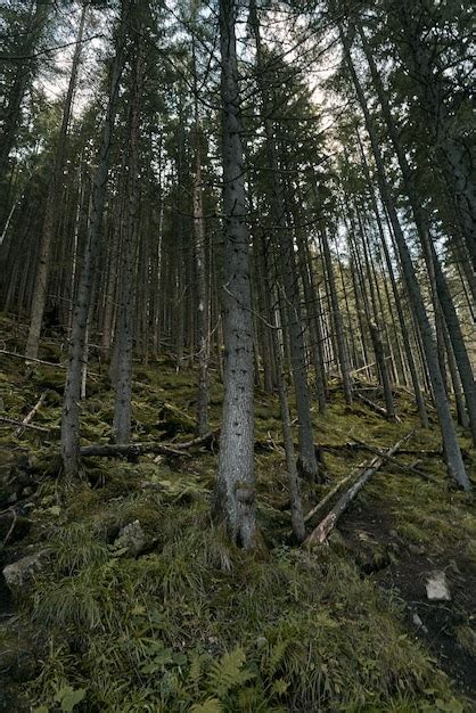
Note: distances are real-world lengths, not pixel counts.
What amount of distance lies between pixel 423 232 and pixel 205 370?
27.7ft

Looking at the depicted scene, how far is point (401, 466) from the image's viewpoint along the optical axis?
30.3ft

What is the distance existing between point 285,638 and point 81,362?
4.30 m

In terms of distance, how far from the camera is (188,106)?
482 inches

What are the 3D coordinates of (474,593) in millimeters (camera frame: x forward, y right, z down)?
(4488, 2906, 2920)

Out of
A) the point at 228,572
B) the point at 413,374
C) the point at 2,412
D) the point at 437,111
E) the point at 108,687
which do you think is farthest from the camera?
the point at 413,374

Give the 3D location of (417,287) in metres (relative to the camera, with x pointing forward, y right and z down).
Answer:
(9.43, 4.63, -1.78)

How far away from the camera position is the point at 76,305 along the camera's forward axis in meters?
5.62

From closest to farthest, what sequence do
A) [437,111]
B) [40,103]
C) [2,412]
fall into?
[437,111], [2,412], [40,103]

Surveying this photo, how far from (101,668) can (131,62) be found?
10367 mm

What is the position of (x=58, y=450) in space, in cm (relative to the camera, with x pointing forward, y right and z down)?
(569, -280, 146)

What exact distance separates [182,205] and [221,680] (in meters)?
15.8

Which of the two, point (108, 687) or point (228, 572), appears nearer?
point (108, 687)

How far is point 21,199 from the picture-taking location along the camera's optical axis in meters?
22.1

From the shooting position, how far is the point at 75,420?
5.23 meters

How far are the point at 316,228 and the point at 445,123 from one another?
548 centimetres

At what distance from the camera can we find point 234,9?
5.38 metres

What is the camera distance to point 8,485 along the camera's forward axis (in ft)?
15.4

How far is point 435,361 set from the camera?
9234mm

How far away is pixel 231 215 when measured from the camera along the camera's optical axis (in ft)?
16.2

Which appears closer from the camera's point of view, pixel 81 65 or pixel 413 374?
pixel 81 65

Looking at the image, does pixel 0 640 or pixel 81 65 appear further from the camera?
pixel 81 65

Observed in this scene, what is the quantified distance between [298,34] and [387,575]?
25.2ft
